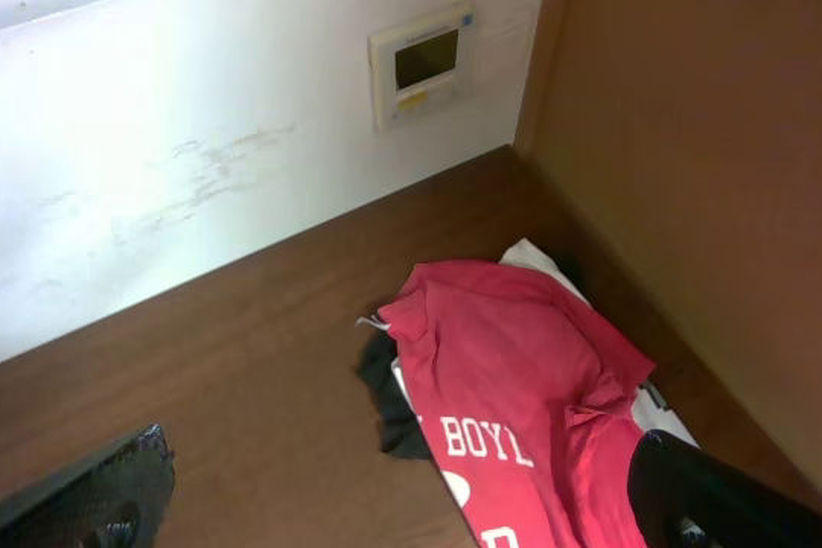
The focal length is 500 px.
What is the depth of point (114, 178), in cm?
49.1
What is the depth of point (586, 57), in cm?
60.3
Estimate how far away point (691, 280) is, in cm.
58.6
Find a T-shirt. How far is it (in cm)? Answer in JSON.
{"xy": [522, 372], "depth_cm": 57.3}
